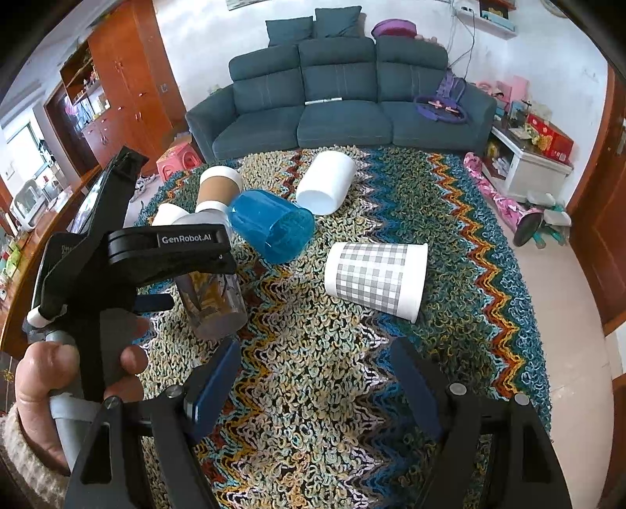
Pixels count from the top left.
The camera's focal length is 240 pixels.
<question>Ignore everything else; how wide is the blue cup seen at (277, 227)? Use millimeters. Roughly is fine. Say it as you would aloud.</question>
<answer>Sixty-one millimetres</answer>
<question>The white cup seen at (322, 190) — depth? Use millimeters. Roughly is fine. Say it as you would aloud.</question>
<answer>Two hundred seventy-six millimetres</answer>
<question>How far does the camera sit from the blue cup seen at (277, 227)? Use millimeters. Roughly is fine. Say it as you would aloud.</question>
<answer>Two hundred thirty-seven millimetres</answer>
